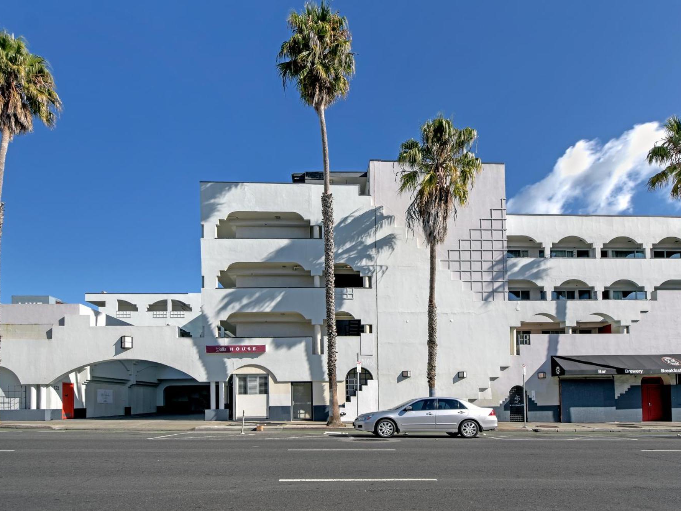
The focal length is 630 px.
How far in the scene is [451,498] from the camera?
9.48 meters

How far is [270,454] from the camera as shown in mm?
14197

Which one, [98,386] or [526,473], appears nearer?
[526,473]

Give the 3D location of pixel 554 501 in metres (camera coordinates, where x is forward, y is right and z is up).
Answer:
(9.48, 3.22, -3.69)

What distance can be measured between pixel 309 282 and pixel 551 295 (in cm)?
1357

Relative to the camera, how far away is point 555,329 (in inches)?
1403

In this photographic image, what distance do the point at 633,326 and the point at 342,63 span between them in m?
19.1

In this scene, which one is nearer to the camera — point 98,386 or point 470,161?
point 470,161

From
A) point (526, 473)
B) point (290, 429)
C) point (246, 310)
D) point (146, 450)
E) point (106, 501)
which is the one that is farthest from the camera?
point (246, 310)

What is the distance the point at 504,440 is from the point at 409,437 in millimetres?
3031

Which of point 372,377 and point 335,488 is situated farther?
point 372,377

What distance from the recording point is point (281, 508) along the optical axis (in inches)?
344

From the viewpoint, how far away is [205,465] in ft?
40.4

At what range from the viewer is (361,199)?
102ft

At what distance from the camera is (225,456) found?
13.7m

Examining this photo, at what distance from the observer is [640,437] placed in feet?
72.4

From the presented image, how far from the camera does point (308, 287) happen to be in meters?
30.3

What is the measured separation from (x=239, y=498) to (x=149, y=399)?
123 feet

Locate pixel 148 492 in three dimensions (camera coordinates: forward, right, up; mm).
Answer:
(9650, -2920, -3616)

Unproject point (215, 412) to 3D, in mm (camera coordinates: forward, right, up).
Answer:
(29003, -5708, -7201)

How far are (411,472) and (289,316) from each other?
2059 centimetres

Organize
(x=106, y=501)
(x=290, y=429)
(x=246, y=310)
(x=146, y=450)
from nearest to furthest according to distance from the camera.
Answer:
(x=106, y=501) < (x=146, y=450) < (x=290, y=429) < (x=246, y=310)

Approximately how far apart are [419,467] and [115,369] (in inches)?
1121
